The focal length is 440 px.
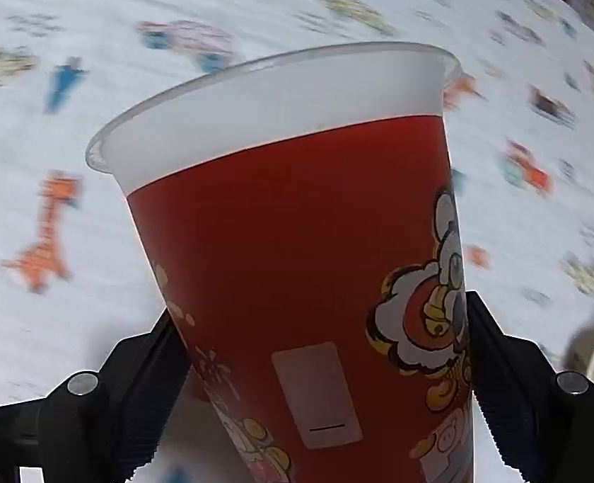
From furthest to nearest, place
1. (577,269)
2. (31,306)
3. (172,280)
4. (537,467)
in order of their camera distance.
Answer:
(577,269) > (31,306) > (172,280) > (537,467)

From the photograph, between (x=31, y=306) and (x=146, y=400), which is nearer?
(x=146, y=400)

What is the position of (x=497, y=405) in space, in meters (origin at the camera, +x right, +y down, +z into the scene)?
(0.043, 0.037, 0.084)

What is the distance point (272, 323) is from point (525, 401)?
50 millimetres

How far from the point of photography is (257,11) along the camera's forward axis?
0.225 m

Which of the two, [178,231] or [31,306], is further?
[31,306]

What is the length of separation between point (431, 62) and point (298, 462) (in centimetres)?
8.8

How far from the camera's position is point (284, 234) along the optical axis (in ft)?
0.235

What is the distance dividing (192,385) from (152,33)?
17.0 centimetres

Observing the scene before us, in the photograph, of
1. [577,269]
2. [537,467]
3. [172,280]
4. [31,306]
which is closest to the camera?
[537,467]

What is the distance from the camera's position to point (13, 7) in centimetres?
17.8

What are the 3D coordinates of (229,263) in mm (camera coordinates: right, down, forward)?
(-12, 4, 75)

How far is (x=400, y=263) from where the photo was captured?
7.6cm

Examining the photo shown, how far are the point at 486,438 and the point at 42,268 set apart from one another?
0.697 ft

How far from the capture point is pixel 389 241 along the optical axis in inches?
2.94

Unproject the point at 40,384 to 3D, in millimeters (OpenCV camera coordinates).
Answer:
(-97, 57, 139)

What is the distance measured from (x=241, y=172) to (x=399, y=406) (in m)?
0.054

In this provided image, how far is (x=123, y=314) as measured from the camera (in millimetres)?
158

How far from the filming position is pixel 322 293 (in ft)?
0.242

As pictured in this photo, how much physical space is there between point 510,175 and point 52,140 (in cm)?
25.5

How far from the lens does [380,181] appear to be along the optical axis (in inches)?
2.85

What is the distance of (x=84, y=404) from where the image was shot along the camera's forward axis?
73mm

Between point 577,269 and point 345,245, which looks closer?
point 345,245
